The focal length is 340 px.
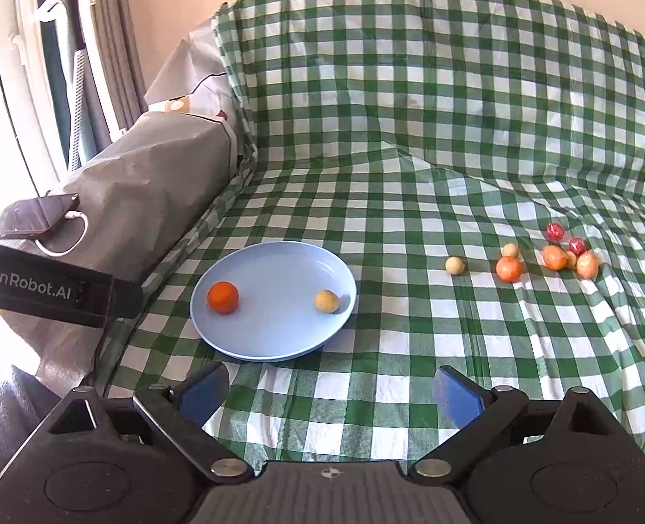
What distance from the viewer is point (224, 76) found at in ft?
2.24

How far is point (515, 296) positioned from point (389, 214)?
0.24 m

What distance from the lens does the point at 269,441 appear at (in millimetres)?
285

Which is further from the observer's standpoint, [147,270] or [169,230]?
[169,230]

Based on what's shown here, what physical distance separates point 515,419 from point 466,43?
729mm

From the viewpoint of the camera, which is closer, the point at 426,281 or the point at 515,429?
the point at 515,429

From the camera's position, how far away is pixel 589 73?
0.49m

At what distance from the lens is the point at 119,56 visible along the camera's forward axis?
2.604 ft

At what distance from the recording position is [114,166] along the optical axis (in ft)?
1.40

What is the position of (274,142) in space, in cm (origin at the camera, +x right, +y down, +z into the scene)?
(-10.5, -26.2, 71.8)

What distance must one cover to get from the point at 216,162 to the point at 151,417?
0.58 meters

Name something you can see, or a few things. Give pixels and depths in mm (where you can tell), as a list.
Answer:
- phone (33,216)
- grey covered armrest (151,175): 454 mm
- small yellow fruit (326,300): 387 mm
- orange fruit (223,296): 397 mm
- light blue plate (265,337): 375 mm

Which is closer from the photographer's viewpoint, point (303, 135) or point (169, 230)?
point (169, 230)

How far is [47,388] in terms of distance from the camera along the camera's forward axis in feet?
0.85

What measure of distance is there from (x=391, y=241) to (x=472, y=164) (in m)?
0.30

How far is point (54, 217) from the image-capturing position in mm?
314

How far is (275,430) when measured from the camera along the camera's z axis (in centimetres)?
29.4

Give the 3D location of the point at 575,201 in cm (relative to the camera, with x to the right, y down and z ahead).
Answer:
(50.0, -13.0, 54.8)
